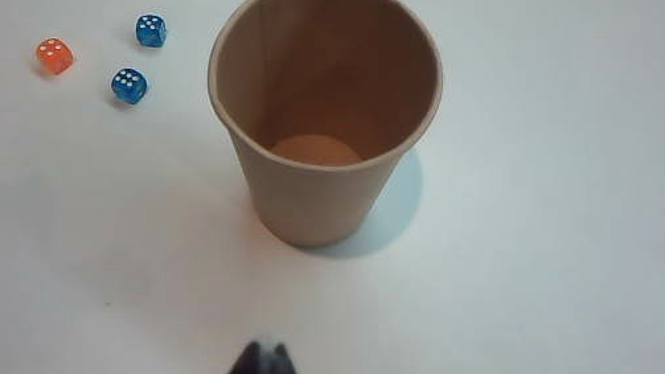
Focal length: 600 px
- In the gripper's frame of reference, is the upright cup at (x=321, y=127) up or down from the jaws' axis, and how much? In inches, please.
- 2.8 in down
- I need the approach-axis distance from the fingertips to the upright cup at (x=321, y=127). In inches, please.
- 6.7 in
